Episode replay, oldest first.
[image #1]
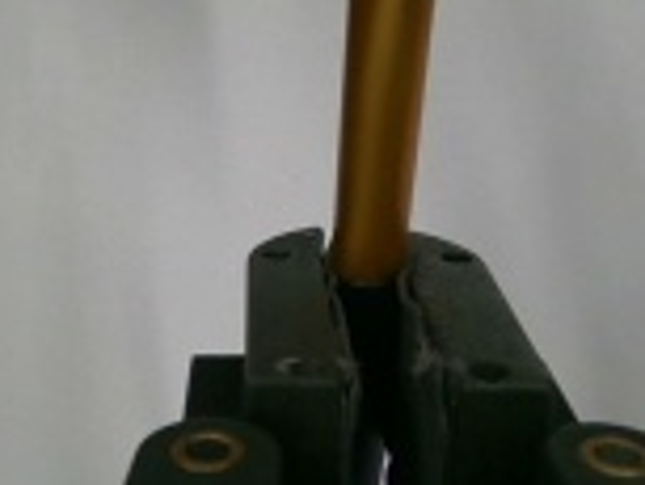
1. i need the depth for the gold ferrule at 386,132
9.2 centimeters or so.
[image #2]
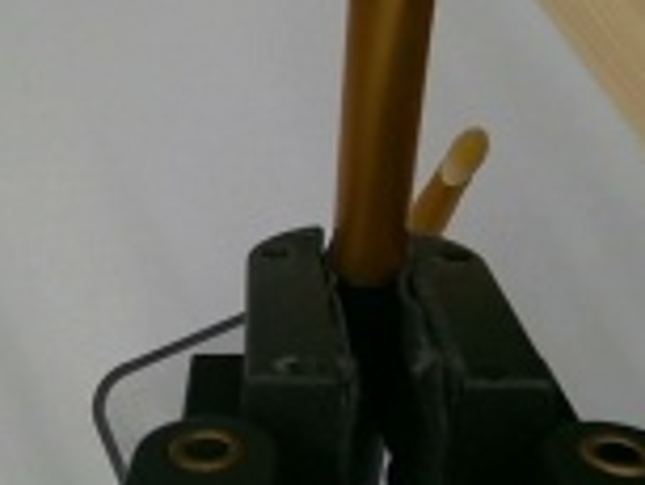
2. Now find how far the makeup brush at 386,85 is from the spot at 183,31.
They're about 22.3 centimeters apart.
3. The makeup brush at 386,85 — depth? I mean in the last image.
9.0 centimeters.
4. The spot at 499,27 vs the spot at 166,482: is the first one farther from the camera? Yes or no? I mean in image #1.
yes
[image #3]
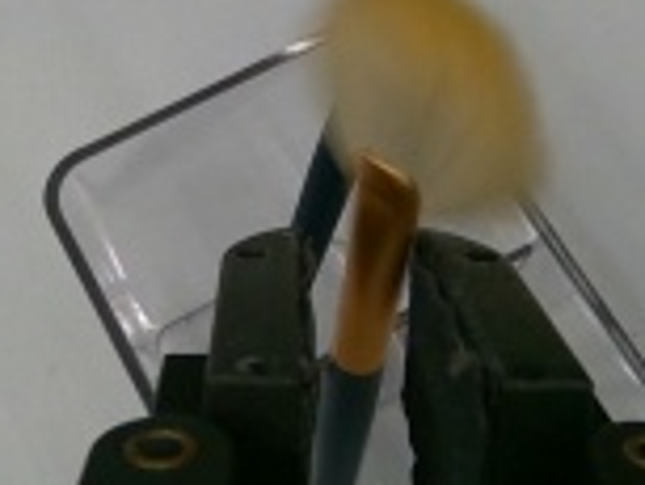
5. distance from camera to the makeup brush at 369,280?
Maybe 10.0 centimeters.
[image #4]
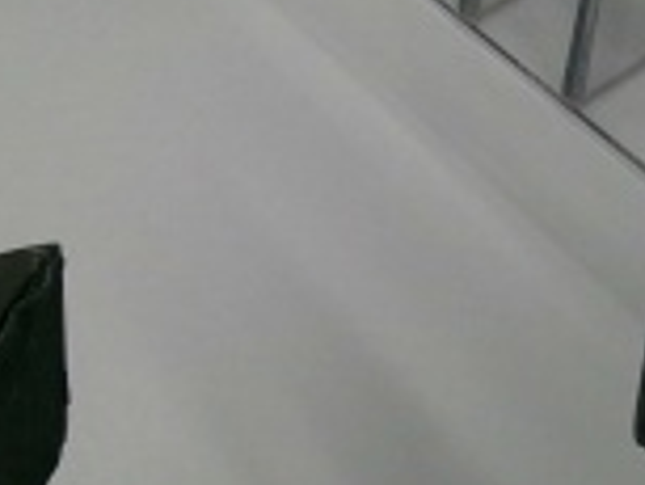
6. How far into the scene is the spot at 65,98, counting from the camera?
Depth: 26.9 centimeters.
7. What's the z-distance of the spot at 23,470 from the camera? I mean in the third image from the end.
24.6 centimeters, roughly.
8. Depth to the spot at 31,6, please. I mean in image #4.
It's roughly 29.3 centimeters from the lens.
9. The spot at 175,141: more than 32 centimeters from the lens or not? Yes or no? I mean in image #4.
no
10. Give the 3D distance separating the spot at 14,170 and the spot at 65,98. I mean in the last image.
It comes to 2.8 centimeters.
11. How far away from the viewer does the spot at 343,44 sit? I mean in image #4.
Looks like 26.7 centimeters.
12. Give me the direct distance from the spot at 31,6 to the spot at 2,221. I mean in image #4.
Best guess: 8.5 centimeters.
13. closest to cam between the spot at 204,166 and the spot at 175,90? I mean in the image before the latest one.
The spot at 204,166 is nearer the lens.
